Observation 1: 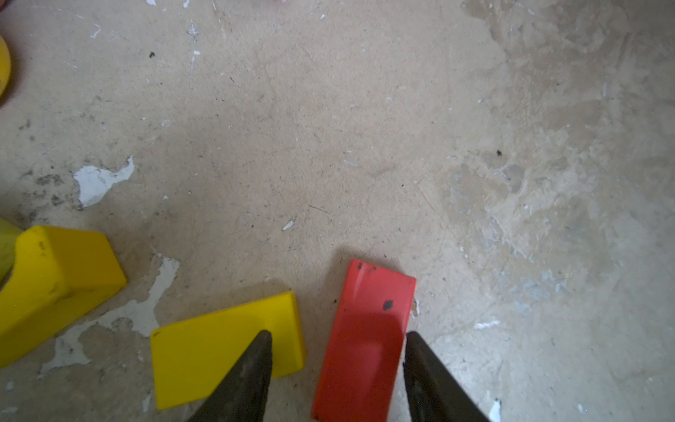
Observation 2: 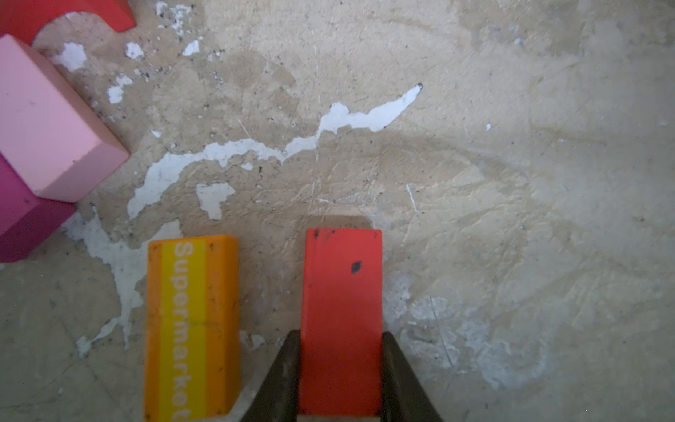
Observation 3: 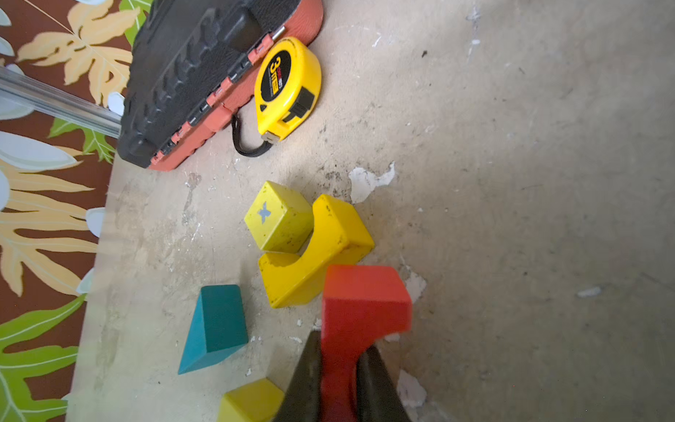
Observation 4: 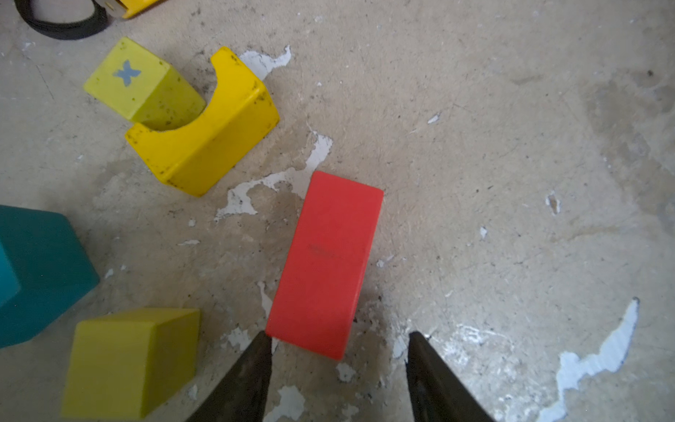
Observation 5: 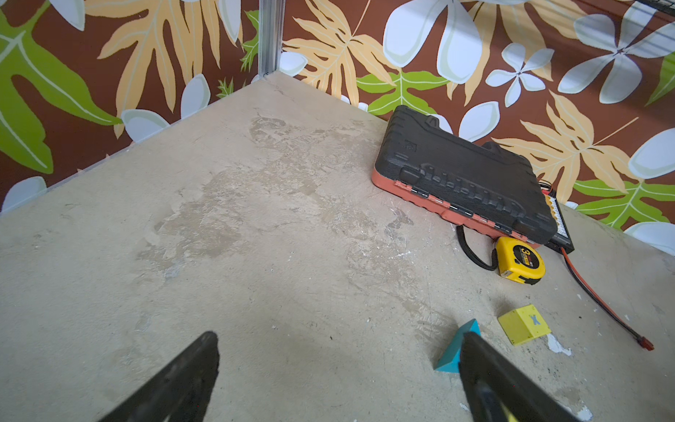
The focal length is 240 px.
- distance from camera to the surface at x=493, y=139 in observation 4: 13 centimeters
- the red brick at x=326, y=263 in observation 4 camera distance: 9 centimeters
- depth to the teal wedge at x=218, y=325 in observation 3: 17 centimeters
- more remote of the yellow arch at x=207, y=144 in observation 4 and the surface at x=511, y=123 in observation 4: The surface at x=511, y=123 in observation 4
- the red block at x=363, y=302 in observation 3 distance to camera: 7 centimeters
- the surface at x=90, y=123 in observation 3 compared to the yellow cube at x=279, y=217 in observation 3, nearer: The yellow cube at x=279, y=217 in observation 3
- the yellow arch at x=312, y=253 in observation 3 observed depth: 12 centimeters
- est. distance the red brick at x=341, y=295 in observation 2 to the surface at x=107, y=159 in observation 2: 11 centimeters
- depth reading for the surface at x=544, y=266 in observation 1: 12 centimeters
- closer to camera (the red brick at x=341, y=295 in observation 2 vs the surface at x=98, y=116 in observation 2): The red brick at x=341, y=295 in observation 2
